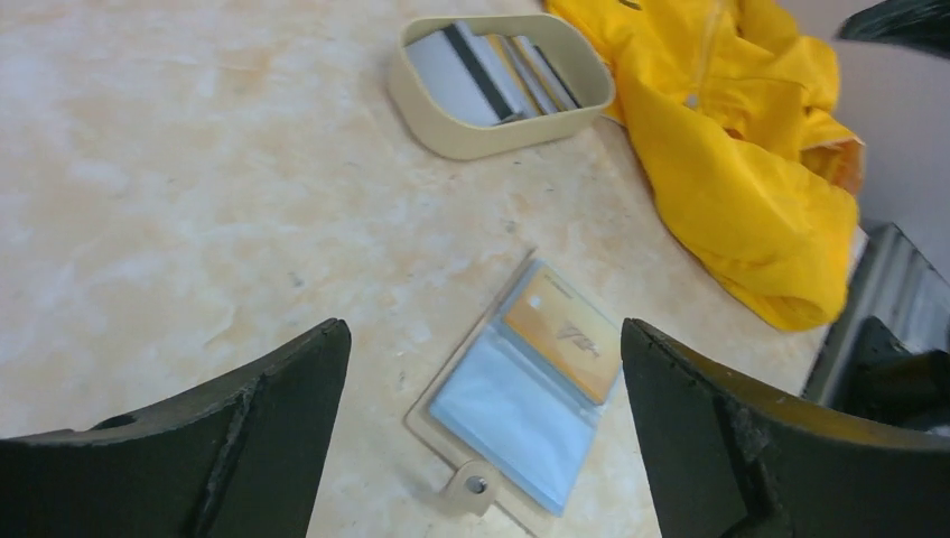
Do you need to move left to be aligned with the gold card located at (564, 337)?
nope

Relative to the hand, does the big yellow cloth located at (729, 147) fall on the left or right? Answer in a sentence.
To line up with the big yellow cloth located at (729, 147), the gripper must shift right.

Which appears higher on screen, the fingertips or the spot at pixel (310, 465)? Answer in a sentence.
In the shot, the fingertips appear higher than the spot at pixel (310, 465).

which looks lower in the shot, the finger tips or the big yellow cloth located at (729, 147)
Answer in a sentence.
In the shot, the finger tips appear lower than the big yellow cloth located at (729, 147).

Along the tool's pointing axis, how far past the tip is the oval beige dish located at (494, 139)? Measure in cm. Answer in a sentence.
The fingertips would come level with the oval beige dish located at (494, 139) after a forward move of 21 centimetres.

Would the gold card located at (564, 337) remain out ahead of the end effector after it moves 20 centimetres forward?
nope

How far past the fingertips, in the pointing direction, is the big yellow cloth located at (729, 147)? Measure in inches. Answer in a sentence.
Along where the gripper points, the separation between its tips and the big yellow cloth located at (729, 147) is 10 inches.

